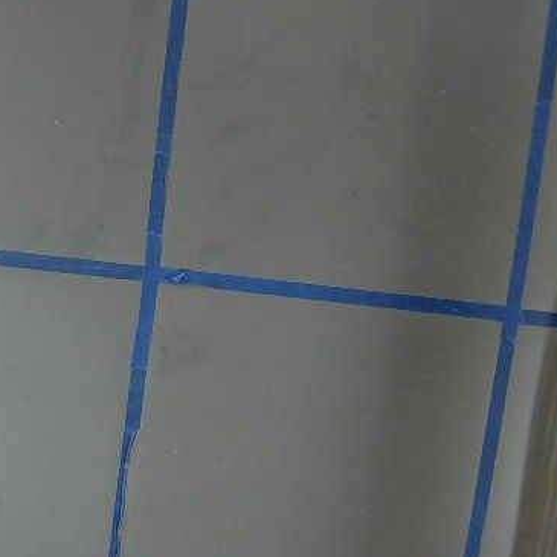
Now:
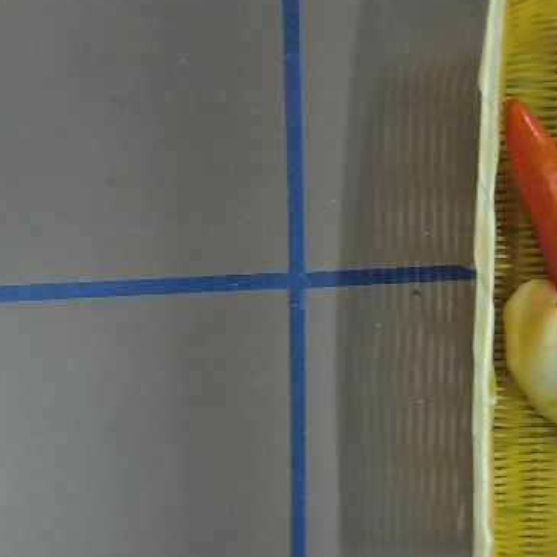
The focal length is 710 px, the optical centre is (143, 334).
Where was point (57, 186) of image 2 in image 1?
[304, 190]
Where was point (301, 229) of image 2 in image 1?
[524, 267]
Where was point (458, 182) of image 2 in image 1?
out of view
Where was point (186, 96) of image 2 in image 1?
[440, 125]
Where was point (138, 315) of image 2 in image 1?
[357, 323]
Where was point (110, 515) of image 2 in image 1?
[295, 511]
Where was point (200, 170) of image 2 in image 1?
[441, 196]
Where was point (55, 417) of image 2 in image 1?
[260, 409]
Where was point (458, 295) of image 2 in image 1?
out of view
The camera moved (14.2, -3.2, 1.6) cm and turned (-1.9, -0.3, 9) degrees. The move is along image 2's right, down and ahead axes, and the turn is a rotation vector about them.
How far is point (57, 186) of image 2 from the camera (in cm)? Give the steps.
Same point in image 1: (304, 190)
Lens distortion: small
With the camera's turn undone = (304, 190) rotated by (1.9, 0.3, -9) degrees = (283, 141)
Disparity in x = 283 - 57 = 226 px
Pixels from centre = 283 - 143 = 140 px
Depth = (focal length * move right - pixels from centre * move ahead) / disparity = (710 * 14.2 - 140 * 1.6) / 226 = (10082 - 224) / 226 = 9858 / 226 = 43.6 cm
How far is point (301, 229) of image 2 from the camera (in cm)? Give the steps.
Same point in image 1: (524, 267)
Lens distortion: small
With the camera's turn undone = (524, 267) rotated by (1.9, 0.3, -9) degrees = (514, 183)
Disparity in x = 514 - 301 = 213 px
Pixels from centre = 514 - 143 = 371 px
Depth = (focal length * move right - pixels from centre * move ahead) / disparity = (710 * 14.2 - 371 * 1.6) / 213 = (10082 - 593.6) / 213 = 9488.4 / 213 = 44.5 cm
